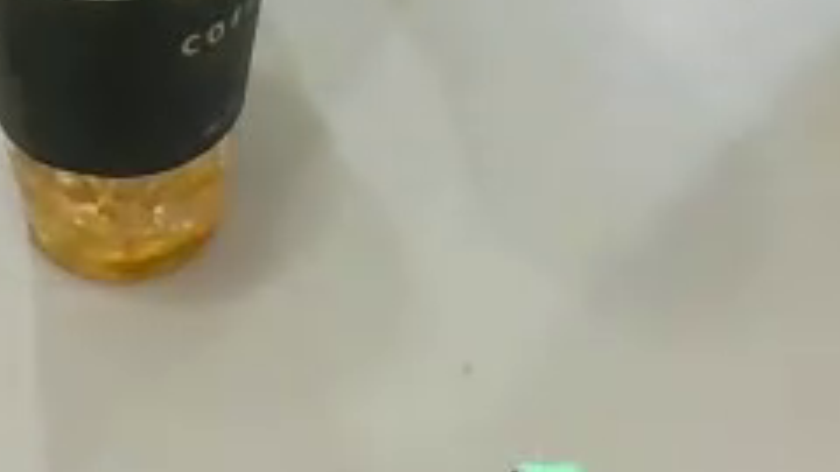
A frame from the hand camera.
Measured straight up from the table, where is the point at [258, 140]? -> 0.0 cm
